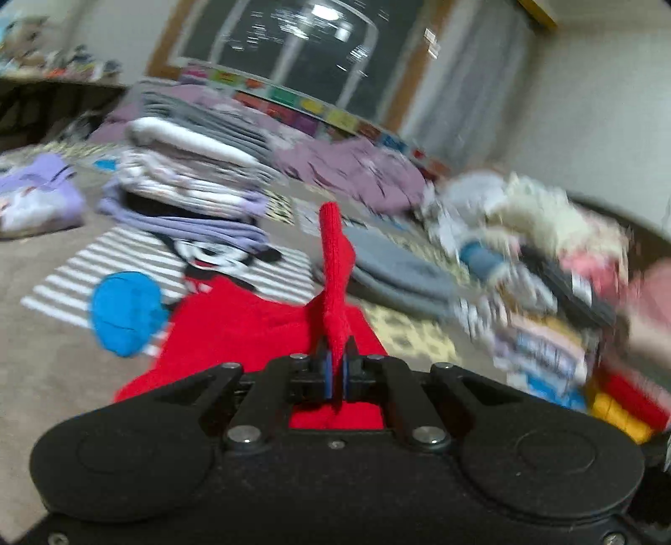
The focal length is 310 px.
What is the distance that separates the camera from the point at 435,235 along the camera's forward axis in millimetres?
1170

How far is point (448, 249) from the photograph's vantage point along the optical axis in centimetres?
105.4

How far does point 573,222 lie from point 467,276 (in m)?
0.38

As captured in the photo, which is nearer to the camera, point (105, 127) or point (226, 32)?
point (105, 127)

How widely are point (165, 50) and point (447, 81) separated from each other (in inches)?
64.32

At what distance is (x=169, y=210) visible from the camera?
403 mm

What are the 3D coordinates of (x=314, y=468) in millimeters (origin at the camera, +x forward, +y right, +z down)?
(50, -4, 38)

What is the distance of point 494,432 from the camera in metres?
0.06

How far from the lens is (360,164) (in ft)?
4.87

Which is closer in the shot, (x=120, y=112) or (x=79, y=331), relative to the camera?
(x=79, y=331)

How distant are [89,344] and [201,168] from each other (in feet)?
0.98

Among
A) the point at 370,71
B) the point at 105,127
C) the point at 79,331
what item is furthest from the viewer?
the point at 370,71

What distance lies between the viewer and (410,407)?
0.07 metres

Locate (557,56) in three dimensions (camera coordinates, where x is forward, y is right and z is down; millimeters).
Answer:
(1315, 1477, -1426)

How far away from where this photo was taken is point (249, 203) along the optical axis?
1.489 ft

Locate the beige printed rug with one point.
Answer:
[55, 369]

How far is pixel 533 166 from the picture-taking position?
4.889 feet

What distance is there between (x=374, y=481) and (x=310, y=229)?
66.3cm
